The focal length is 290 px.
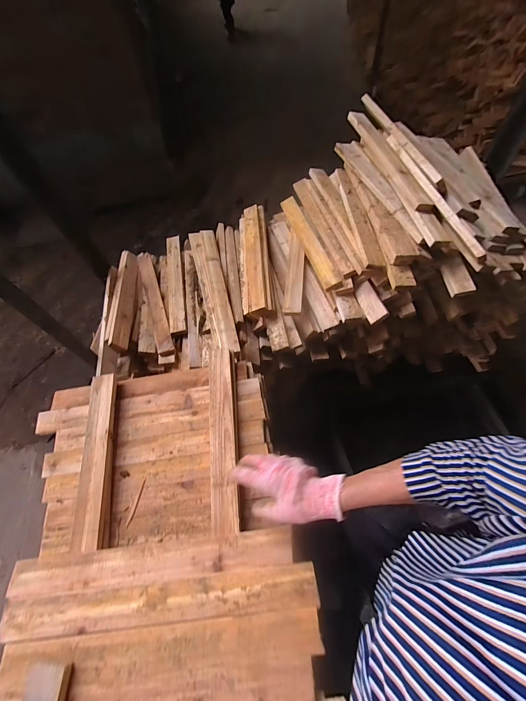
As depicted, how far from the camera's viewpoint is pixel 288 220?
1070 millimetres

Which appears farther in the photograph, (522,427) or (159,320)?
(522,427)

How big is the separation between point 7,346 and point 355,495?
79.99 inches

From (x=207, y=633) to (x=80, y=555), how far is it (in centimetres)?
26.3

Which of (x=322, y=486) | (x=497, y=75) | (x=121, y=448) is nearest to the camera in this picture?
(x=322, y=486)

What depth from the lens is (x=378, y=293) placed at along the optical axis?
2.785ft

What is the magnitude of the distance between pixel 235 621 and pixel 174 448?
325 mm

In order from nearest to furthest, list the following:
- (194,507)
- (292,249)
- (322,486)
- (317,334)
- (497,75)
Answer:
(322,486) < (194,507) < (317,334) < (292,249) < (497,75)

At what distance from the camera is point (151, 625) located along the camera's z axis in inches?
17.77

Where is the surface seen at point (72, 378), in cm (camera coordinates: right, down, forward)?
(-102.1, 14.9, 157.3)

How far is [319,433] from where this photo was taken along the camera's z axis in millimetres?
1240

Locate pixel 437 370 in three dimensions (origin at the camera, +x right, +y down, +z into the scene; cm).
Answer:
(71.8, 8.1, 121.0)

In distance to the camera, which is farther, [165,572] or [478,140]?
[478,140]

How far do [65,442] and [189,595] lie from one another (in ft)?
1.45

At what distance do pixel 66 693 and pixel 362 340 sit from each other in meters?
0.96

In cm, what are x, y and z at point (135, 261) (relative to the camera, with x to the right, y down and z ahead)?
(-50.6, -35.5, 116.4)

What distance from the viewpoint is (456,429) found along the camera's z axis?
129.9cm

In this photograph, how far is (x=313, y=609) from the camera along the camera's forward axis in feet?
1.44

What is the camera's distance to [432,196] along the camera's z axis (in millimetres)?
756

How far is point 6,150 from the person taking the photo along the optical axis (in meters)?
0.72

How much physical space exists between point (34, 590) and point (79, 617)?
0.358 feet

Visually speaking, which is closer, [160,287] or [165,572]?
[165,572]

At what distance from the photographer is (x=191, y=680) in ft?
1.37
